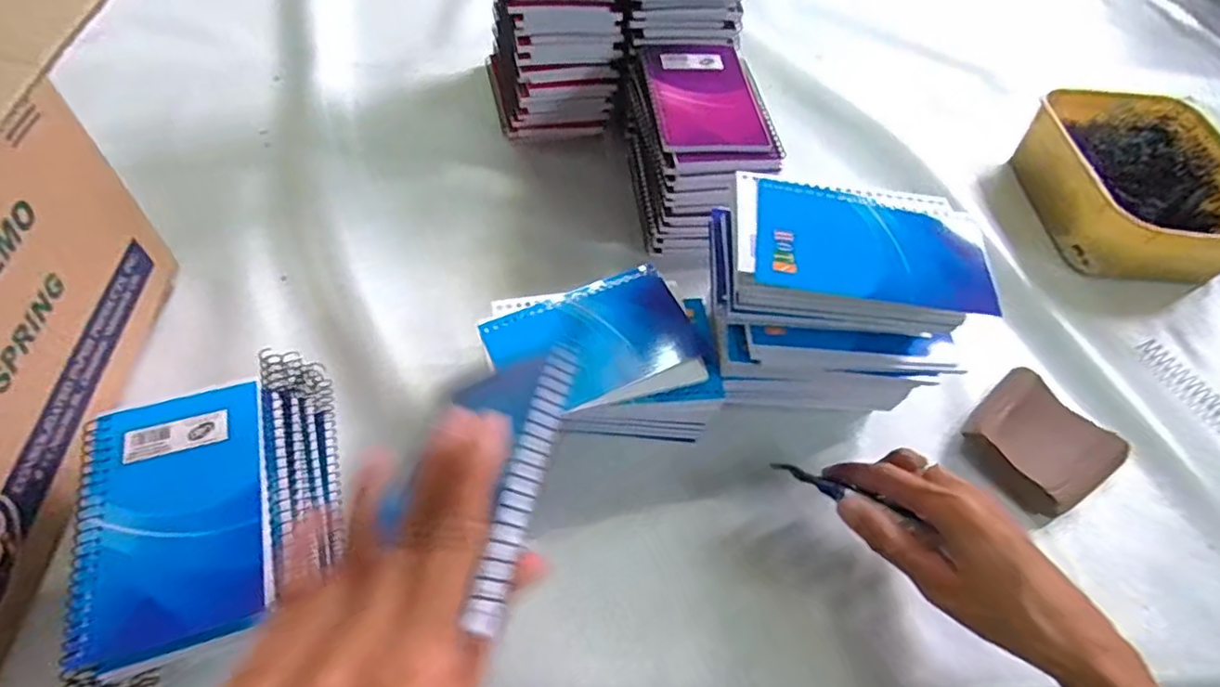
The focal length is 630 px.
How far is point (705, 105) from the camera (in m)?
0.49
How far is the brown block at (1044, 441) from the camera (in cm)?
43.5
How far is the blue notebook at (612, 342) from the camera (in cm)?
40.0
